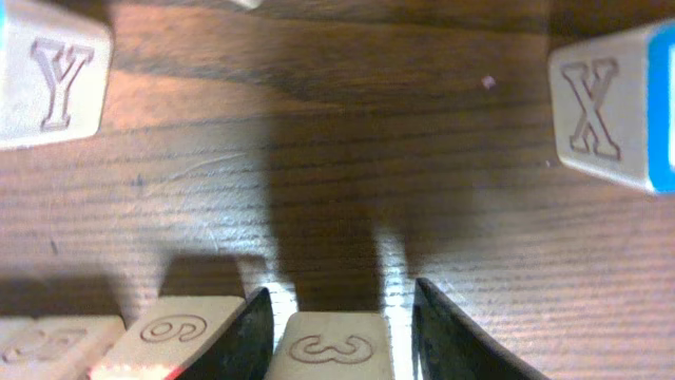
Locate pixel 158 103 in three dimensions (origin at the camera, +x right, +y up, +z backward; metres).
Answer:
(-0.049, 0.024, -0.095)

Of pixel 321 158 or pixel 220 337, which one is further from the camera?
pixel 321 158

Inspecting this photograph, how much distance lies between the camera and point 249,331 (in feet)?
0.24

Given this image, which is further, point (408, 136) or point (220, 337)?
point (408, 136)

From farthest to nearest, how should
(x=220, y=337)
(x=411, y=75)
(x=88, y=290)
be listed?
(x=88, y=290)
(x=411, y=75)
(x=220, y=337)

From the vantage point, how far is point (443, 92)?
0.296ft

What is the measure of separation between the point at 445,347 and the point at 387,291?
1.46 inches

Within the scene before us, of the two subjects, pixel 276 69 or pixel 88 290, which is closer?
pixel 276 69

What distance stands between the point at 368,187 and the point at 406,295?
1.44 inches

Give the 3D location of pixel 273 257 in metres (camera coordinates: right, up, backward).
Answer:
(-0.018, -0.021, -0.105)

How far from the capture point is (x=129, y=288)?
0.361ft

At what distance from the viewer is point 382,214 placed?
10.0cm

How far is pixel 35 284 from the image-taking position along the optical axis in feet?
0.37

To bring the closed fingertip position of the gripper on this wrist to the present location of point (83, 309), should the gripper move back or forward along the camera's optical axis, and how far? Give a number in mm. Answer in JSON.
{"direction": "forward", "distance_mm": 18}

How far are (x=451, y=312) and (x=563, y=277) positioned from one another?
0.175ft

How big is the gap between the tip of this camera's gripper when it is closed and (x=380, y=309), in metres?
0.02

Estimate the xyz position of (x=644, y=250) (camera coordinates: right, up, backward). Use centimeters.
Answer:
(9.0, -1.8, -9.8)

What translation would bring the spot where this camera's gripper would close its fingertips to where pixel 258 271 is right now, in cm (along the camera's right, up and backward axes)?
(-2.3, 0.9, -1.2)

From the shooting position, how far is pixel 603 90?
70mm

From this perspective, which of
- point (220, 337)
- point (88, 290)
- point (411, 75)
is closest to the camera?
point (220, 337)

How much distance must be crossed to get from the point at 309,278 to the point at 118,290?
63mm

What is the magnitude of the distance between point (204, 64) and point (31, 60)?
3.6 centimetres

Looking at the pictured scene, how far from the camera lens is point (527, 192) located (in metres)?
0.10

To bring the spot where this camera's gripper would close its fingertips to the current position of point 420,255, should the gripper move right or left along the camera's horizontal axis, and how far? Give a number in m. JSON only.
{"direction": "right", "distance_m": 0.026}

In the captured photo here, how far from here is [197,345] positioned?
0.09 meters

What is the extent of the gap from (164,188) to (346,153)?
5.5 cm

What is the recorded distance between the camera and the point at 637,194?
9.5cm
